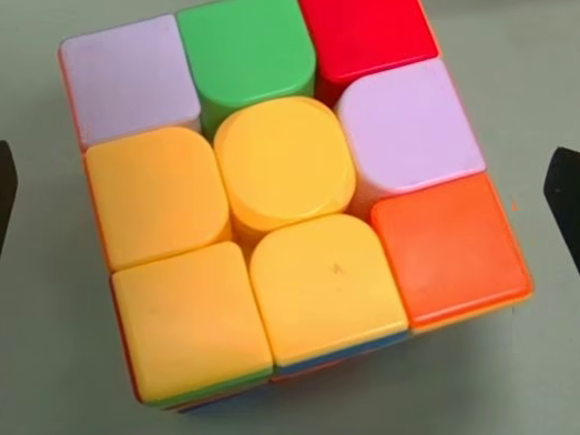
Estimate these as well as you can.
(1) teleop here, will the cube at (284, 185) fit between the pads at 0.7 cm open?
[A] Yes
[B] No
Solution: B
